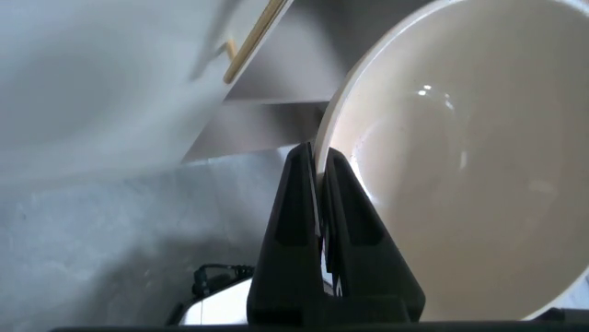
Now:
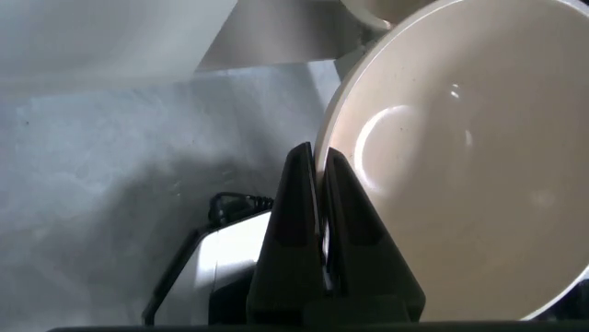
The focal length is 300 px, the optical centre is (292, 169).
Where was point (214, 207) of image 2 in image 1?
[198, 280]
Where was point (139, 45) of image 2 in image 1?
[141, 146]
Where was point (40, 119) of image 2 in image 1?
[38, 213]
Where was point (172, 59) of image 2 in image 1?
[164, 154]
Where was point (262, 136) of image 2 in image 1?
[240, 215]
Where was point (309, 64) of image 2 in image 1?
[278, 149]
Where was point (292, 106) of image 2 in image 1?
[265, 186]
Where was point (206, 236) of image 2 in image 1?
[191, 306]
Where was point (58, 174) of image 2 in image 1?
[47, 264]
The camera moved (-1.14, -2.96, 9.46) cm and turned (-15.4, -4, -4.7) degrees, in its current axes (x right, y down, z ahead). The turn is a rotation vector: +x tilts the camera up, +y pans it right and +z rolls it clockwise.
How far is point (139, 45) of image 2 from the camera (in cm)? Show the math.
Match in image 1: (141, 146)
Lens distortion: small
With the camera's turn undone = (141, 146) rotated by (15.4, 4, 4.7) degrees = (164, 51)
Shift in x = 164 - 139 = 25 px
Pixels from centre = 164 - 292 = -128 px
Depth = (focal length × move right - pixels from centre × move ahead) / shift = (300 × (-1.14) - (-128) × 9.46) / 25 = (-342 - (-1210.88)) / 25 = 868.88 / 25 = 34.8 cm
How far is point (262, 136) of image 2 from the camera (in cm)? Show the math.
Match in image 1: (240, 215)
Lens distortion: small
With the camera's turn undone = (240, 215) rotated by (15.4, 4, 4.7) degrees = (261, 130)
Shift in y = 130 - 136 = -6 px, too small to triangulate
Depth ≈ 79.5 cm
